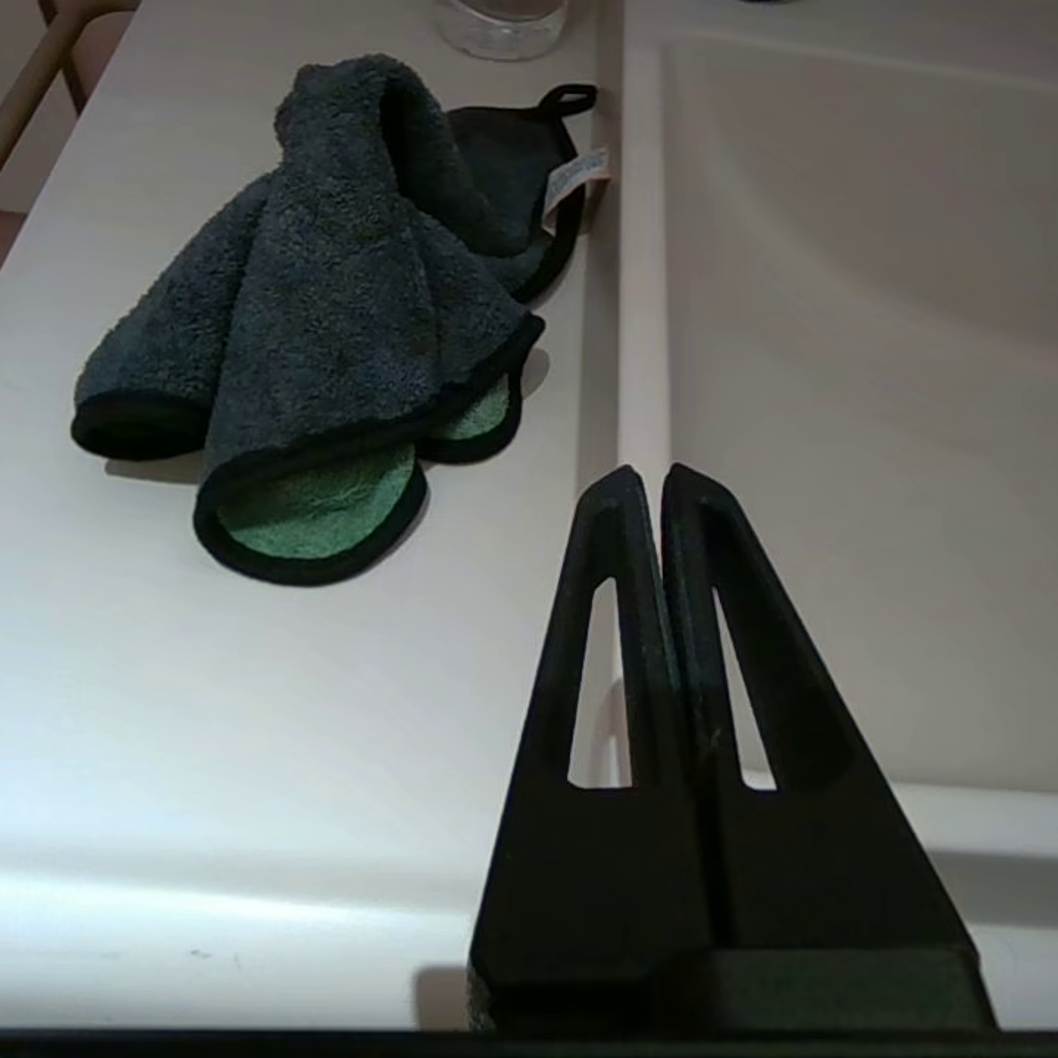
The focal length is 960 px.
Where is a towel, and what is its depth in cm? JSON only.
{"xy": [315, 354], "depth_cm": 29.6}
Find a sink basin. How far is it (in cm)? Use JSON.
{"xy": [1046, 229], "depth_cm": 45.5}
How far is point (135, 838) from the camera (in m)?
0.26
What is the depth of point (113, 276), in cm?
38.0
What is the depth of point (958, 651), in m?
0.36
